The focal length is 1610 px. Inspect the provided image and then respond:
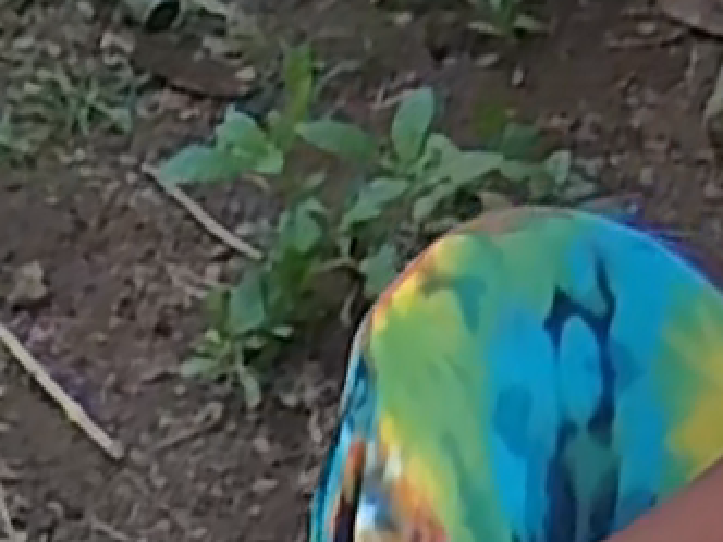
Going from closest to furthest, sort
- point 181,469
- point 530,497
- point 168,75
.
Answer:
point 530,497
point 181,469
point 168,75

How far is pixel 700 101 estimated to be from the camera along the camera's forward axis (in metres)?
1.134

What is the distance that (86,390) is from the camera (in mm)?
1022

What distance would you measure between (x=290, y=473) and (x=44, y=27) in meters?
0.476

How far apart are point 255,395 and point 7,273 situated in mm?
204

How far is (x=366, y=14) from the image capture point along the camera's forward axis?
122.3 centimetres

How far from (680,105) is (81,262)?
43.2cm

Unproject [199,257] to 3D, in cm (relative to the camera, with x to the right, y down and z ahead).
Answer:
(-11.1, -0.9, 111.0)

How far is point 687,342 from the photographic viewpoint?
492mm

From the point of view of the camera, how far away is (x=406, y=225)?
3.354ft

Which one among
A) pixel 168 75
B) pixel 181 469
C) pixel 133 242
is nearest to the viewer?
pixel 181 469

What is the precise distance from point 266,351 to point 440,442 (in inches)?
20.87

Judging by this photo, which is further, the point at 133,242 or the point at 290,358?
the point at 133,242

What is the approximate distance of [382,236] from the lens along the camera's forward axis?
1.032 metres

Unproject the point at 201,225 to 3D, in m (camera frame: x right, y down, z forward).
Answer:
(-0.111, -0.032, 1.124)

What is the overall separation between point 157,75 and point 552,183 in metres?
0.371

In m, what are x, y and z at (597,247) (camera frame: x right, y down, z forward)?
(0.074, -0.008, 0.505)

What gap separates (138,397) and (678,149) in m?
0.405

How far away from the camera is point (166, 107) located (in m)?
1.221

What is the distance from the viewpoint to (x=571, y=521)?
0.477 meters

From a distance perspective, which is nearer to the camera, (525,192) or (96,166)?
(525,192)

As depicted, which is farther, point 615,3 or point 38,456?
point 615,3

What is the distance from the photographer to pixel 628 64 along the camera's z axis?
117.0cm
